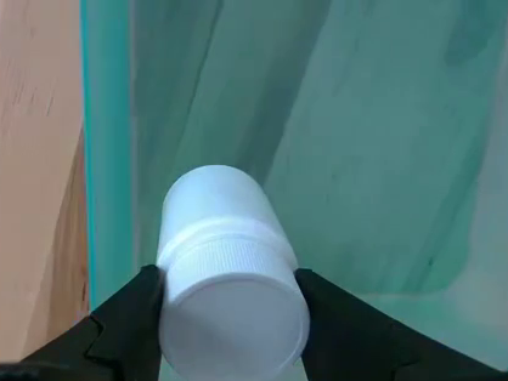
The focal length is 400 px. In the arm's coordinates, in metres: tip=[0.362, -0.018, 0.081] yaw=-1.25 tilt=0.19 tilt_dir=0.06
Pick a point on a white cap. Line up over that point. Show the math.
White cap: at (235, 313)
Spot straight below the gripper: (234, 290)
Gap right in the picture ≈ -0.003 m
Gap up in the picture ≈ 0.002 m
Picture right, in the arm's axes = (cos(yaw), sin(yaw)) = (cos(-1.25), sin(-1.25)) = (0.315, -0.949)
Picture up, in the arm's axes = (-sin(yaw), cos(yaw)) = (0.949, 0.315)
Move = gap right × picture right + gap up × picture up = -0.003 × (0.315, -0.949) + 0.002 × (0.949, 0.315) = (0.001, 0.003) m
Goal = tip + move = (0.362, -0.018) + (0.001, 0.003) = (0.363, -0.015) m
Distance to move = √(0.001² + 0.003²) = 0.003 m
Lined up before moving (within 0.02 m)? 0.003 < 0.02, so yes
